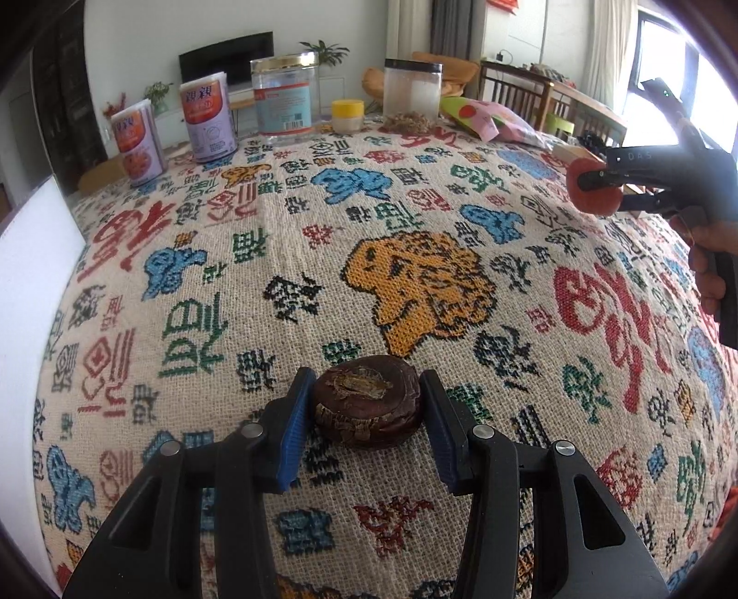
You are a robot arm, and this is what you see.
Along the camera's viewing axis, the surface at [134, 253] is 18.7 cm out.
From the viewpoint of this photo, the surface at [140, 197] is 25.6 cm away.
Judging by eye, the surface at [483, 514] is 4.7 cm from the camera.
Along the camera's viewing axis, the surface at [238, 463] is 6.3 cm out.
The direct distance between the surface at [585, 383] and the surface at [238, 463] works out to 17.0 cm.
The nearer to the camera, of the surface at [389, 533] and the surface at [585, 383], is the surface at [389, 533].
